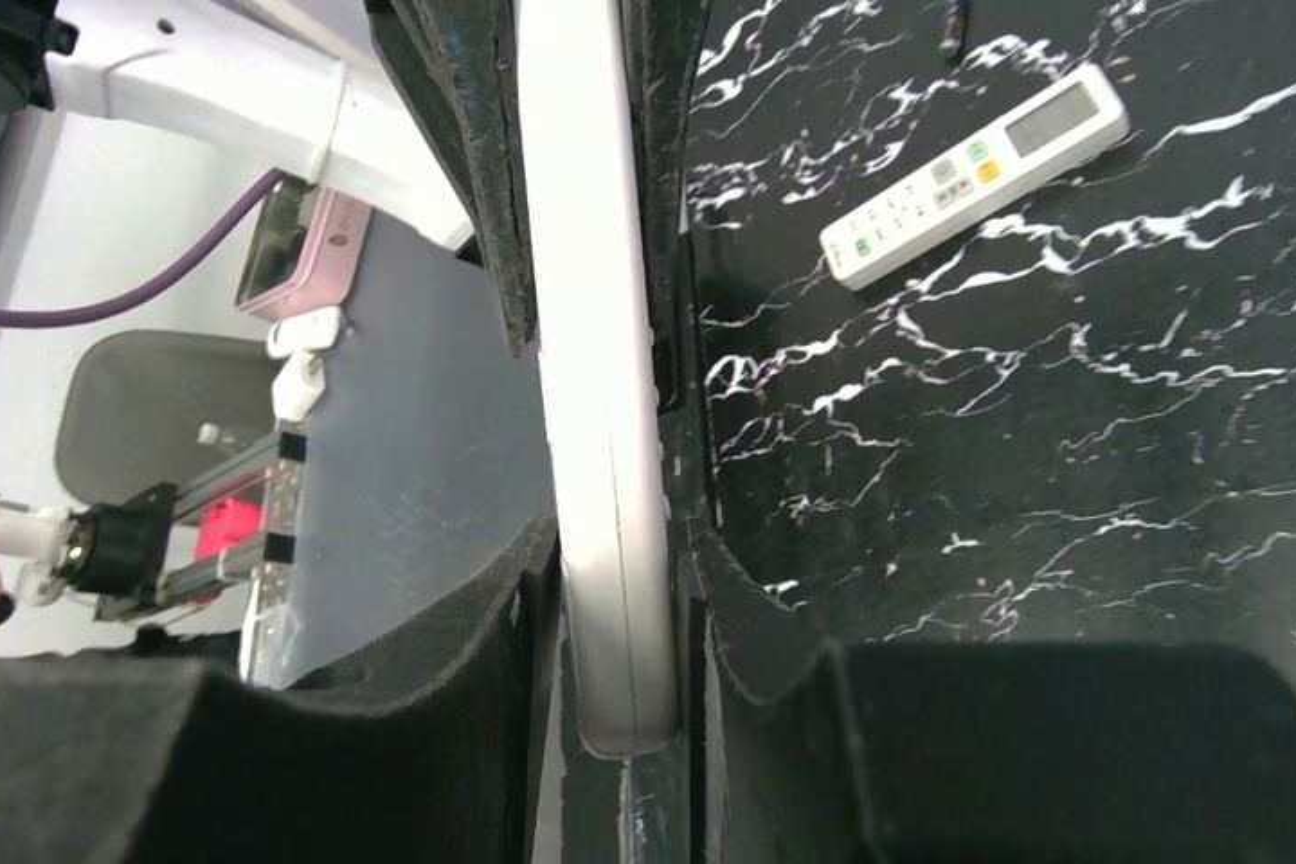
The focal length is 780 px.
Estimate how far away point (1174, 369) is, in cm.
32.4
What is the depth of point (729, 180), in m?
0.52
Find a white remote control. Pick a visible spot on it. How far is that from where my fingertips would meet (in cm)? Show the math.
Where the fingertips would meet: pixel (617, 532), depth ≈ 14.9 cm
White remote control: pixel (1068, 125), depth ≈ 36.1 cm
Ahead = object depth - fingertip depth = 36.1 - 14.9 = 21.2 cm
Right of the fingertips ≈ 19.9 cm
Down from the fingertips ≈ -16.5 cm
Total distance = √(ahead² + right² + down²) = √(21.2² + 19.9² + (-16.5)²) = 33.4 cm
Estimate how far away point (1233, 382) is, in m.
0.31
